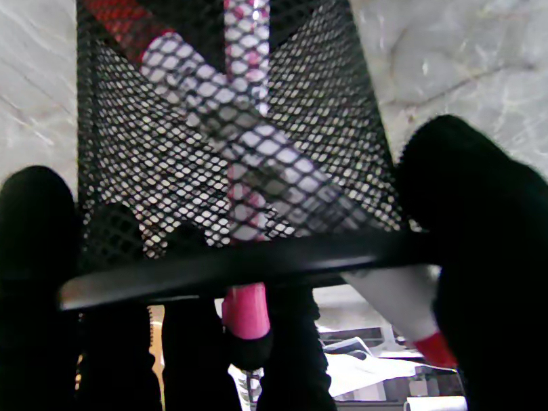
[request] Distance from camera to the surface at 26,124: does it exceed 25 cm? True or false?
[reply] false
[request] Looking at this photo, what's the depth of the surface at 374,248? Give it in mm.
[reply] 69 mm or so.
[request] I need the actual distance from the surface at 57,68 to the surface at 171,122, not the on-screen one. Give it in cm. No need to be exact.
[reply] Around 11 cm, point to point.
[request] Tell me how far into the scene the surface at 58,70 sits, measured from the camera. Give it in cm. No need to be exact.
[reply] That's 15 cm.
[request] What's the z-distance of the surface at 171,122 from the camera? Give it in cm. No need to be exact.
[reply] The camera is 7 cm from the surface at 171,122.
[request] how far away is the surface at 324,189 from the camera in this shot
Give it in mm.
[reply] Its depth is about 74 mm.
